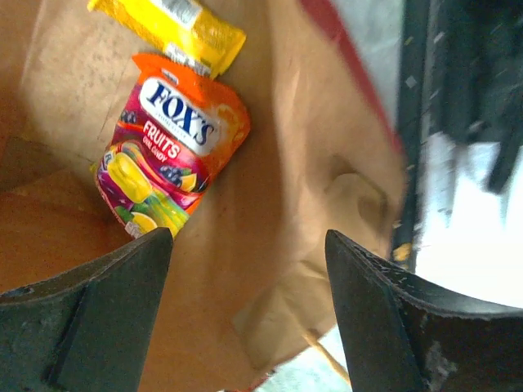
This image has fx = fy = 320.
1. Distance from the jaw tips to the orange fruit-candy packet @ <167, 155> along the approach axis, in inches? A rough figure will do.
About 5 inches along the axis.
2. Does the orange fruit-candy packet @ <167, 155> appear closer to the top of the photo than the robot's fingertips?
Yep.
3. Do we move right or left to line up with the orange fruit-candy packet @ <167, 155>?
left
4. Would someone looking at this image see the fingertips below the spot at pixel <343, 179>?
Yep.
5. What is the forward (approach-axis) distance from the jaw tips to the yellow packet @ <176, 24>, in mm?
Estimated 186 millimetres.
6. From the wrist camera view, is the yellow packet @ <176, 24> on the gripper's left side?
Yep
